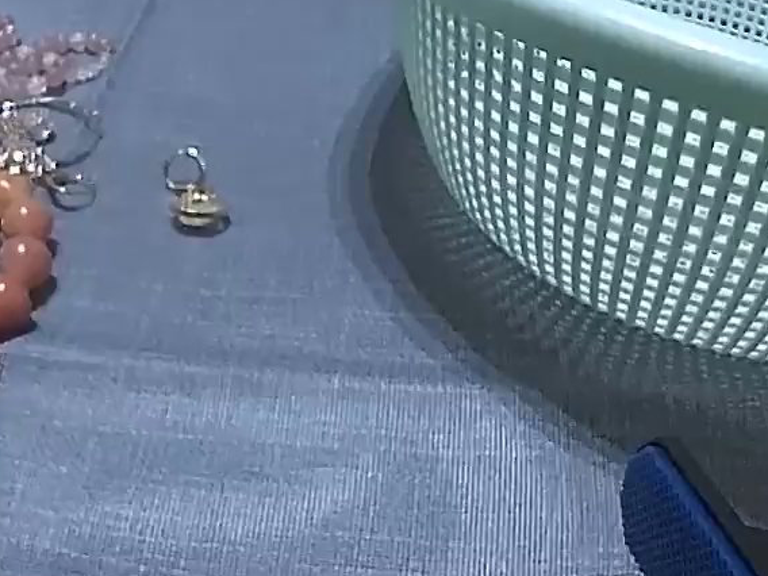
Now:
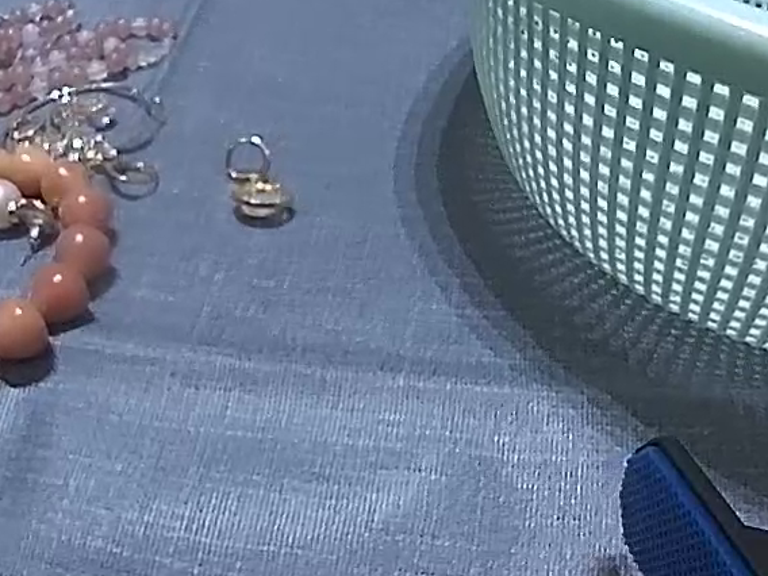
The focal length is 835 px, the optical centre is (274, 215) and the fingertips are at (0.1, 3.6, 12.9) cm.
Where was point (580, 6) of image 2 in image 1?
[507, 19]
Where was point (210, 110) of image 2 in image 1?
[147, 123]
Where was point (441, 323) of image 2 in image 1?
[374, 327]
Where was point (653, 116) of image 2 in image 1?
[577, 123]
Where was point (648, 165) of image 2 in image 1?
[572, 170]
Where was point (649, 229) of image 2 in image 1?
[575, 231]
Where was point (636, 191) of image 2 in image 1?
[561, 195]
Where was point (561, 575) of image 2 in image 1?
[499, 566]
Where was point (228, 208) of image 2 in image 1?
[165, 218]
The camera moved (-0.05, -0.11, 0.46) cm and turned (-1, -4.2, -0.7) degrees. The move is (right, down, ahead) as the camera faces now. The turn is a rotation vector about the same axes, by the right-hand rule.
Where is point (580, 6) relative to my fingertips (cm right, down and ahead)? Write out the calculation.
Match in image 1: (507, 19)
Lens distortion: too large to triangulate
Depth: about 11.2 cm
Right of the camera: about 4.4 cm
Down from the camera: about -3.0 cm
From the fingertips = (right, down, depth) - fingertips = (4.4, -3.0, 11.2) - (0.1, 3.6, 12.9) = (4.3, -6.6, -1.7) cm
Between the fingers? no
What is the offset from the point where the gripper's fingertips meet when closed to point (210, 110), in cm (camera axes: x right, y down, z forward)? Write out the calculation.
Match in image 1: (147, 123)
Lens distortion: small
Without the rotation = (147, 123) rotated by (1, 4.2, 0.7) degrees = (210, 108)
Shift in y = 108 - 110 = -2 px, too small to triangulate
Depth: about 22.7 cm
Right of the camera = (x - centre x) * depth / focal length = (210 - 274) * 22.7 / 835 = -1.7 cm
Down from the camera = (y - centre y) * depth / focal length = (110 - 215) * 22.7 / 835 = -2.9 cm
From the fingertips = (right, down, depth) - fingertips = (-1.7, -2.9, 22.7) - (0.1, 3.6, 12.9) = (-1.8, -6.5, 9.8) cm
Between the fingers? no
